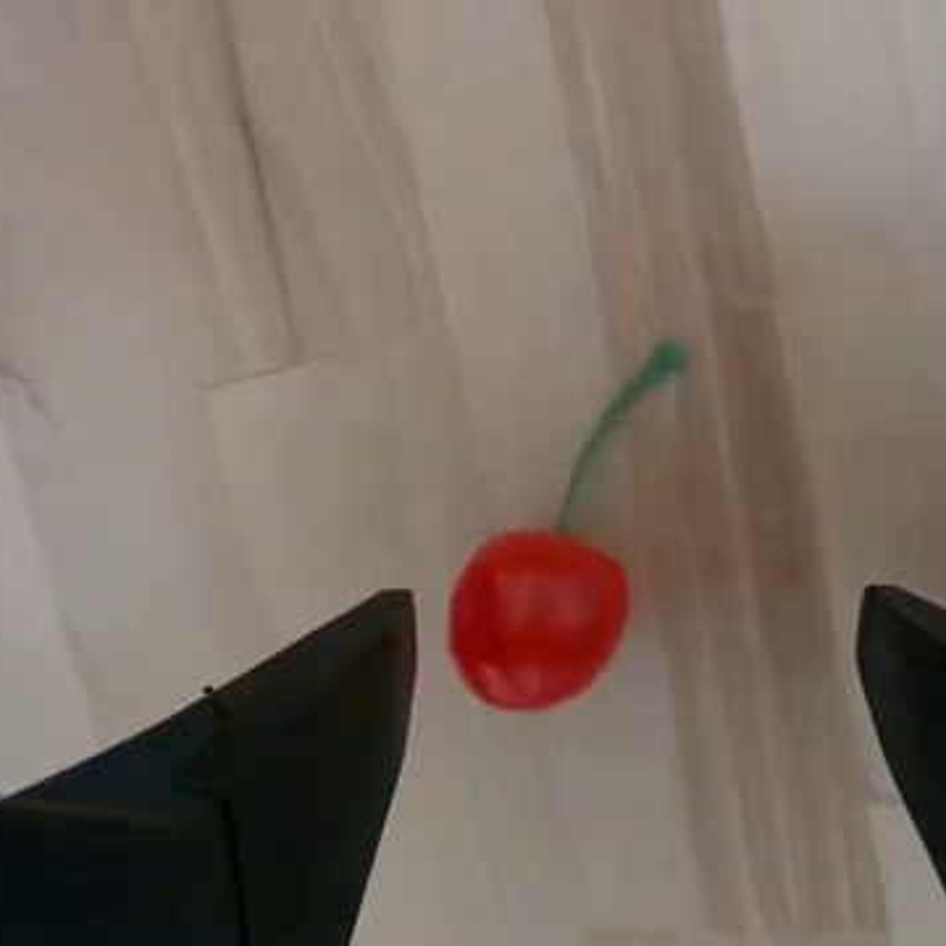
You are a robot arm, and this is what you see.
Ignoring left and right, is the red cherry at pixel (542, 618) up or down from the green stem at pixel (666, 358) in the picture?
Down.
From the camera's view, is the red cherry at pixel (542, 618) positioned to the right of the gripper? (Y/N)
N.
